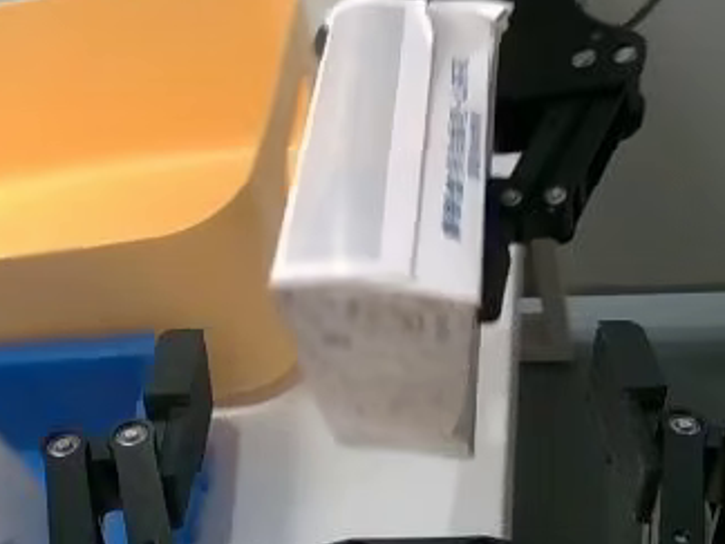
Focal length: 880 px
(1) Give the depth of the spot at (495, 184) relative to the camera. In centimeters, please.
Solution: Depth: 21.0 cm.
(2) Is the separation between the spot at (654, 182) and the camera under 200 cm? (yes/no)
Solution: Yes.
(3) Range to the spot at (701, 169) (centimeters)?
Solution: Somewhere near 106.0 cm.
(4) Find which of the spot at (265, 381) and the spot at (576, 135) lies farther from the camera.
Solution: the spot at (265, 381)
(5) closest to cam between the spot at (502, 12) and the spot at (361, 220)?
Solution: That's the spot at (361, 220).
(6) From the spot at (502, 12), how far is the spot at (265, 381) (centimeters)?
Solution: Around 25.4 cm, point to point.
